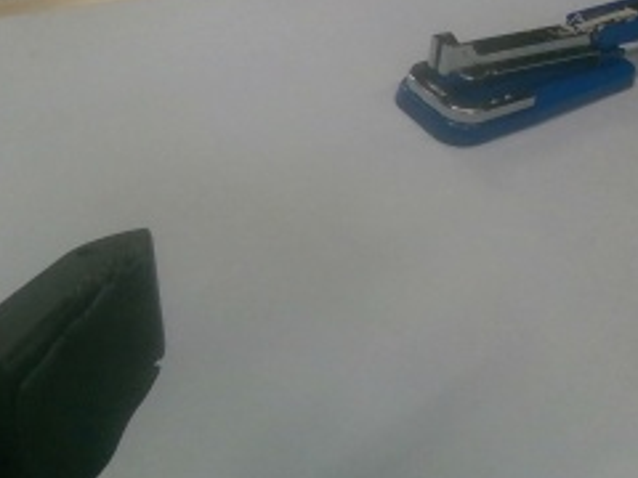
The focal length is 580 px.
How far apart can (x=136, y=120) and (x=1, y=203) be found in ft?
0.234

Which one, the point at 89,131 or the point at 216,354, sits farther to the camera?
the point at 89,131

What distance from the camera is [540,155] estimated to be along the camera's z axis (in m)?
0.259

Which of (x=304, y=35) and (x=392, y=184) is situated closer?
(x=392, y=184)

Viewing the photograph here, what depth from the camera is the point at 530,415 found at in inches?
6.61

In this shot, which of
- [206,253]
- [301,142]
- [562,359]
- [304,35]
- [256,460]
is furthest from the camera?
[304,35]

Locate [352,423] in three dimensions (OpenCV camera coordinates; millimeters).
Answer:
(10, 53, 168)

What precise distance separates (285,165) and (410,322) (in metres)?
0.097

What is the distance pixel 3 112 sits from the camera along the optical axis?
0.284 metres

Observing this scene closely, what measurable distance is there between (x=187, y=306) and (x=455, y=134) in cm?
14.3

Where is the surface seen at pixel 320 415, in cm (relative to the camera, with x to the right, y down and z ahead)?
(0.1, 5.1, 17.0)

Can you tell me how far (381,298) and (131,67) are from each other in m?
0.202

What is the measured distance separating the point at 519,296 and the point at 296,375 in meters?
0.083

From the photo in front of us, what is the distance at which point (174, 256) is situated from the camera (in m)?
0.216

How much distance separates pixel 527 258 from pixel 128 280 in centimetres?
16.7

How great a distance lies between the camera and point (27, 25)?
1.145 feet

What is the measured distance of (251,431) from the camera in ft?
0.548

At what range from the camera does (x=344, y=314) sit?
196 millimetres

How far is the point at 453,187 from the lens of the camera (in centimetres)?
24.4

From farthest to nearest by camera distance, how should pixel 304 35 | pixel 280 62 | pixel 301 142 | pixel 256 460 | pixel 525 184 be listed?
pixel 304 35 > pixel 280 62 > pixel 301 142 > pixel 525 184 > pixel 256 460

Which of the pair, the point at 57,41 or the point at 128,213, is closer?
the point at 128,213

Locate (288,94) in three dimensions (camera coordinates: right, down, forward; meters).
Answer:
(-0.015, -0.075, 0.298)

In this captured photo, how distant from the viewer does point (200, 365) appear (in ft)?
0.600
